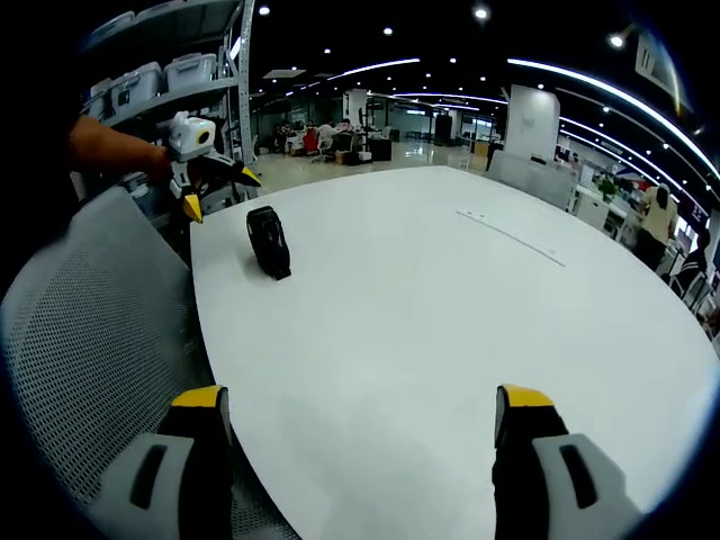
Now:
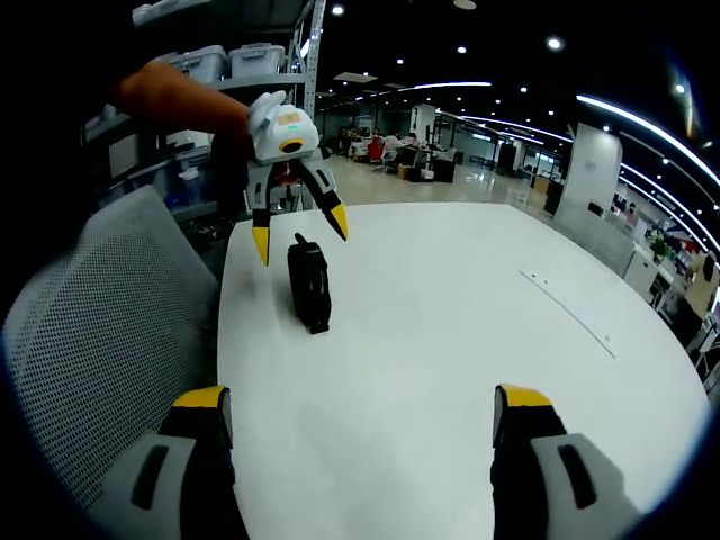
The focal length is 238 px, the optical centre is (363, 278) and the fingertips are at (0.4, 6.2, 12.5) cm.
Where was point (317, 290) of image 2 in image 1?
[276, 241]
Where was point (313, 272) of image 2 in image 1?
[269, 226]
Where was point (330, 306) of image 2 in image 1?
[288, 255]
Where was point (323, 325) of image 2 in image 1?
[285, 271]
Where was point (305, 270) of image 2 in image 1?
[262, 227]
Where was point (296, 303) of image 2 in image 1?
[258, 257]
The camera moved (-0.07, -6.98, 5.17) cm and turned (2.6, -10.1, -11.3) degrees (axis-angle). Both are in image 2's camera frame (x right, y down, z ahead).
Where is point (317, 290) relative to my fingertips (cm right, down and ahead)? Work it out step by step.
Match in image 1: (276, 241)
Lens distortion: too large to triangulate
Estimated depth ≈ 27.7 cm
Right of the camera = (x - centre x) * depth / focal length = (317 - 363) * 27.7 / 238 = -5.4 cm
Down from the camera = (y - centre y) * depth / focal length = (290 - 278) * 27.7 / 238 = 1.4 cm
From the fingertips = (right, down, depth) - fingertips = (-5.4, 1.4, 27.7) - (0.4, 6.2, 12.5) = (-5.8, -4.8, 15.2) cm
Between the fingers? no
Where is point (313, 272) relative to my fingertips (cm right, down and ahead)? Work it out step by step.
Match in image 1: (269, 226)
Lens distortion: too large to triangulate
Estimated depth ≈ 27.5 cm
Right of the camera = (x - centre x) * depth / focal length = (313 - 363) * 27.5 / 238 = -5.8 cm
Down from the camera = (y - centre y) * depth / focal length = (272 - 278) * 27.5 / 238 = -0.7 cm
From the fingertips = (right, down, depth) - fingertips = (-5.8, -0.7, 27.5) - (0.4, 6.2, 12.5) = (-6.2, -6.9, 15.0) cm
Between the fingers? no
